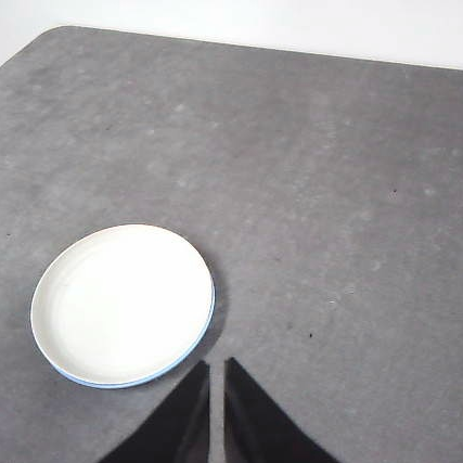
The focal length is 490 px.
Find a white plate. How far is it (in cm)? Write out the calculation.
Location: (121, 306)
Opposite edges: (39, 348), (206, 264)
Size in pixels = √((206 − 39)² + (348 − 264)²) = 187 px
True size ≈ 20.2 cm
Distance from the camera = focal length × true size / size in pixels = 490 × 20.2 / 187 = 52.9 cm
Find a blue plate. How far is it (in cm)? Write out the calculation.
Location: (103, 384)
Opposite edges: (38, 349), (206, 265)
Size in pixels = √((206 − 38)² + (349 − 265)²) = 188 px
True size ≈ 20.2 cm
Distance from the camera = focal length × true size / size in pixels = 490 × 20.2 / 188 = 52.6 cm
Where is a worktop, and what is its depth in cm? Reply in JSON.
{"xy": [378, 216], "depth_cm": 59.7}
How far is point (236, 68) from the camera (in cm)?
83.6
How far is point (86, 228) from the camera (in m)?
0.657
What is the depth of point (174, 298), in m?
0.550
